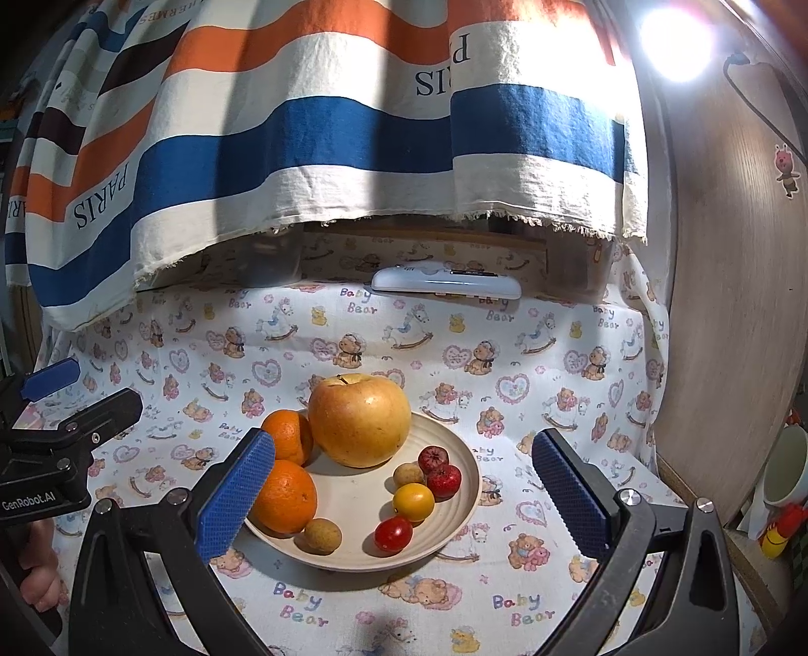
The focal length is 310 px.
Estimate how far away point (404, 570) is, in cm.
15.5
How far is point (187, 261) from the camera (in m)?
0.347
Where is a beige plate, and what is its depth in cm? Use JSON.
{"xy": [352, 497], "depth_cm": 21.1}
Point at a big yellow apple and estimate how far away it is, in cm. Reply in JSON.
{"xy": [360, 415], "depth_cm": 21.7}
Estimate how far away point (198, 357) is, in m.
0.307
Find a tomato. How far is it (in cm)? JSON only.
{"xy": [394, 534], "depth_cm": 16.0}
